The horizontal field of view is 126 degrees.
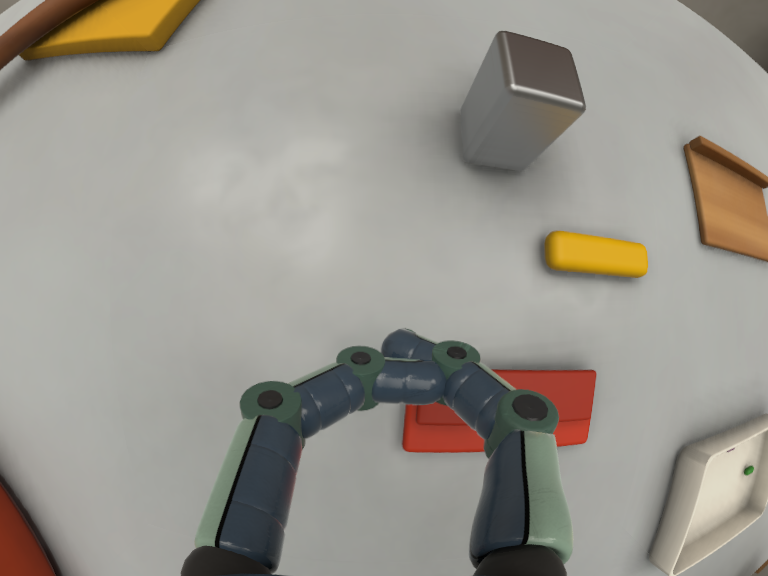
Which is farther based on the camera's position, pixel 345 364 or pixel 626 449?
pixel 626 449

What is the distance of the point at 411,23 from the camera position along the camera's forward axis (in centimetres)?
17.6

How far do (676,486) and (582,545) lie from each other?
0.079 m

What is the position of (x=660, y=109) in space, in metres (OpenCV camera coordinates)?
(0.215, -0.139, 0.186)

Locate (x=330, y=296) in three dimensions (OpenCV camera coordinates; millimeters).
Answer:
(-24, 4, 156)

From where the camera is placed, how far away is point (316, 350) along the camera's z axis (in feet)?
0.504

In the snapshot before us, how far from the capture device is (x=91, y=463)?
0.137 m

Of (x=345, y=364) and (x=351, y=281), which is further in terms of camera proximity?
(x=351, y=281)

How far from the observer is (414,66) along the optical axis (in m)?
0.172

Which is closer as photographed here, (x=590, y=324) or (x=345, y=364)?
(x=345, y=364)

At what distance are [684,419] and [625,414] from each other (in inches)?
2.57

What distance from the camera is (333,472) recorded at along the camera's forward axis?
14.8 centimetres

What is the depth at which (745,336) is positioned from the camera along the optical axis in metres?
0.173

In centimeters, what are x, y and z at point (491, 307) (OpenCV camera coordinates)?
(5.1, 0.9, 16.1)

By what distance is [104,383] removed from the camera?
0.470ft

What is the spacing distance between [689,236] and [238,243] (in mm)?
283

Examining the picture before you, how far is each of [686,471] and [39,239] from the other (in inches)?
17.75

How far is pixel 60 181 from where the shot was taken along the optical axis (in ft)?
0.497

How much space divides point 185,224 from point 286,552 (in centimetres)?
17.8

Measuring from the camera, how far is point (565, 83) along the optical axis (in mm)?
105

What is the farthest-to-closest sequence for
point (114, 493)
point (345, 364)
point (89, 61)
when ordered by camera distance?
1. point (89, 61)
2. point (114, 493)
3. point (345, 364)

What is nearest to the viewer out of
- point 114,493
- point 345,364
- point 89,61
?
point 345,364
